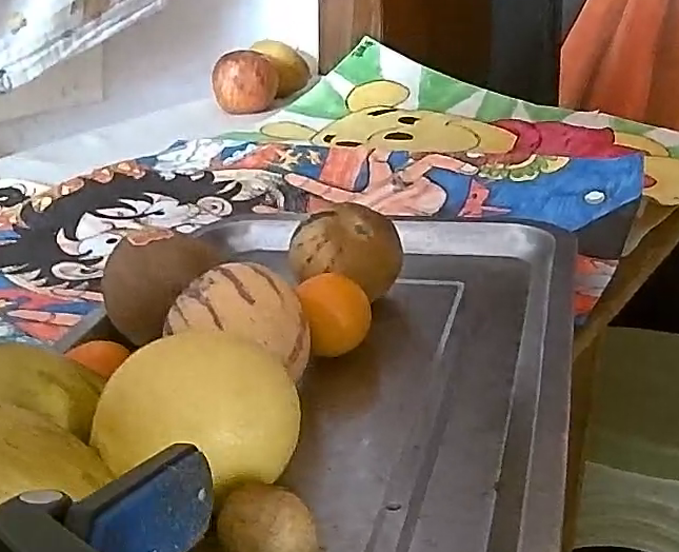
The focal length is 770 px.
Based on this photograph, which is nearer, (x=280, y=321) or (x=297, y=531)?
(x=297, y=531)

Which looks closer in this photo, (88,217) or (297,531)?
(297,531)

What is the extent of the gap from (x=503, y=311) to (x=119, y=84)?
487 mm

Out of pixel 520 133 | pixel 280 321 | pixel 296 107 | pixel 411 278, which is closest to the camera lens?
pixel 280 321

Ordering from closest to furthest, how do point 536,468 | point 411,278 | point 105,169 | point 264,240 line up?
point 536,468, point 411,278, point 264,240, point 105,169

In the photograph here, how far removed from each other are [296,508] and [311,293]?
11.8cm

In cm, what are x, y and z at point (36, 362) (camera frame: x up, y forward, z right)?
(-2.6, 22.7, -9.3)

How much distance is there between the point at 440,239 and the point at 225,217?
124mm

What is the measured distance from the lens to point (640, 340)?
80.6 cm

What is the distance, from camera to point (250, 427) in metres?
0.211

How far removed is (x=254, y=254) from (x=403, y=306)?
0.352ft

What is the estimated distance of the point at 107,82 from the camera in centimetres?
67.6

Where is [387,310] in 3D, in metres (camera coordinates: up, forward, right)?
(-0.015, 0.340, 0.021)

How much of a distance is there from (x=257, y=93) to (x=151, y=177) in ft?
0.667

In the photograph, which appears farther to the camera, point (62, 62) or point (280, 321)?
point (62, 62)

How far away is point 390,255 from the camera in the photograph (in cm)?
34.0

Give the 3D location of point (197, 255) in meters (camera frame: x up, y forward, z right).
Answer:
(0.008, 0.309, -0.056)

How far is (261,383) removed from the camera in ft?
0.711

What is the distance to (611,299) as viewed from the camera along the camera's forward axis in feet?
1.223

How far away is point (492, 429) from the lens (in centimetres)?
25.6

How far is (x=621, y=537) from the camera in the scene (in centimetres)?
68.7

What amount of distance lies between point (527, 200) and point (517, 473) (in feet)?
0.729

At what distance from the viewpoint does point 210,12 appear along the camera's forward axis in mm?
744
